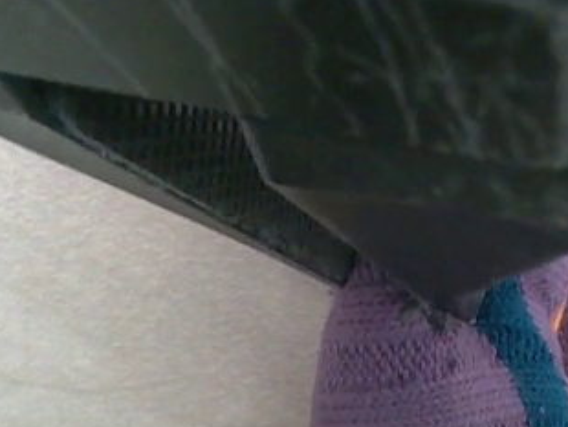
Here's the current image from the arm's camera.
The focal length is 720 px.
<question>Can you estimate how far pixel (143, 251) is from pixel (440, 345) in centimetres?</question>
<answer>The direct distance between pixel (440, 345) and pixel (143, 251) works out to 5.2cm.</answer>
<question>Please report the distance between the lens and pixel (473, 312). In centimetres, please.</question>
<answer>From the viewpoint of this photo, pixel (473, 312) is 9.3cm away.</answer>
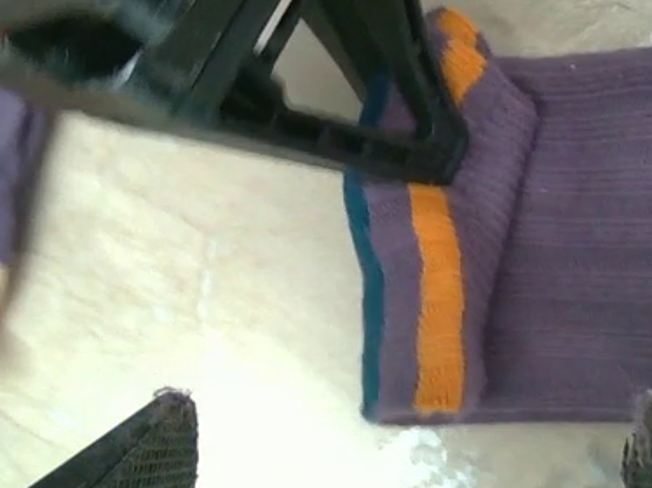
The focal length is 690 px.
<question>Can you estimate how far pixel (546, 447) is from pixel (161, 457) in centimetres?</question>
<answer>The direct distance between pixel (161, 457) and pixel (546, 447) works out to 10.7cm.</answer>
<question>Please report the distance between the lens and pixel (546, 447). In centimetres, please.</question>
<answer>From the viewpoint of this photo, pixel (546, 447) is 16.3cm away.</answer>
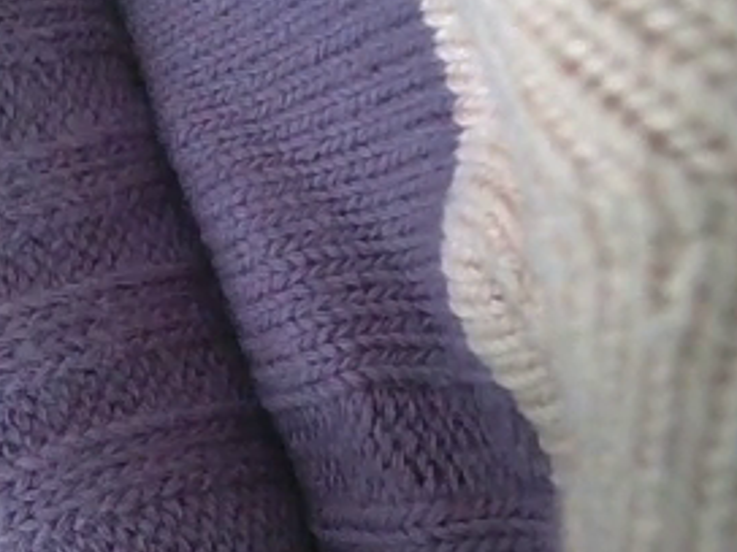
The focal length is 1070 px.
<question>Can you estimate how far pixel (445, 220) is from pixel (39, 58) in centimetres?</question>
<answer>The direct distance between pixel (39, 58) and pixel (445, 220) works out to 3.5cm.</answer>
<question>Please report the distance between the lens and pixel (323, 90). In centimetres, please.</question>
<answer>From the viewpoint of this photo, pixel (323, 90) is 7.4cm away.</answer>
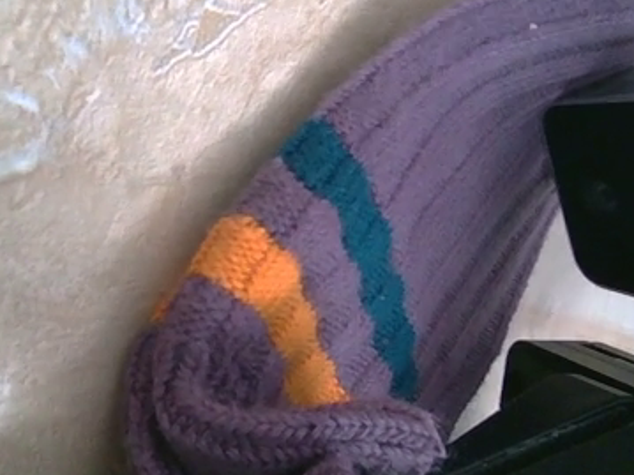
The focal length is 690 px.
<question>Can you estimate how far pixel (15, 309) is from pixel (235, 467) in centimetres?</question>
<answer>The direct distance between pixel (235, 467) and pixel (15, 309) works out to 3.0cm.</answer>
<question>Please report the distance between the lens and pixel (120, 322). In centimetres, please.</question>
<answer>From the viewpoint of this photo, pixel (120, 322) is 8.1cm away.</answer>
